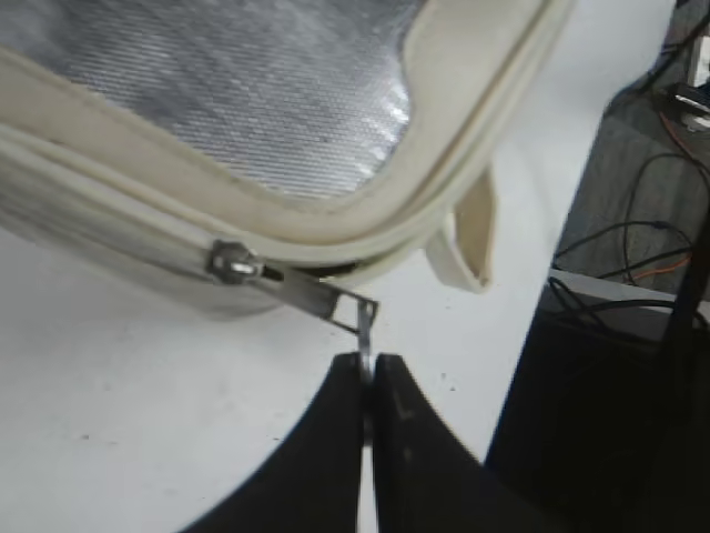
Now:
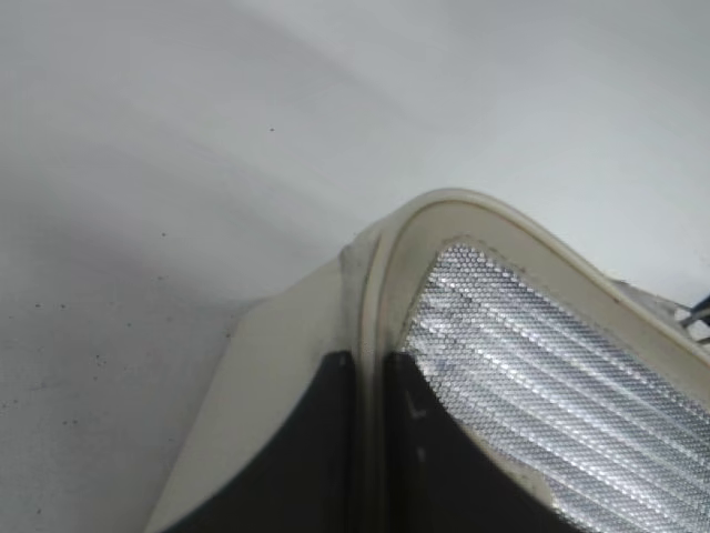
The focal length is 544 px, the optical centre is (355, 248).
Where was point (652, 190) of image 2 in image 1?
out of view
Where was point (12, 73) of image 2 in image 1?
out of view
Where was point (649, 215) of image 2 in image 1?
out of view
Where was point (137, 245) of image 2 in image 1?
out of view
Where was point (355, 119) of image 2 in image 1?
out of view
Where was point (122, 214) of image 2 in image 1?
out of view
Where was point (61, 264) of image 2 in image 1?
out of view
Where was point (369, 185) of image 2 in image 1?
out of view
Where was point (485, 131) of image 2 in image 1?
out of view
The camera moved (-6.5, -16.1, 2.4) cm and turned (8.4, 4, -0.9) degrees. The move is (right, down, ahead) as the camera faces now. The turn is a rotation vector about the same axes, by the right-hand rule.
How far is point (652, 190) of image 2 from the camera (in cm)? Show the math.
Same point in image 1: out of view, so can't triangulate
Depth by eye ≈ 37.3 cm
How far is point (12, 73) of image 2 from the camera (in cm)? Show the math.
Same point in image 1: out of view, so can't triangulate
Depth by eye ≈ 23.9 cm
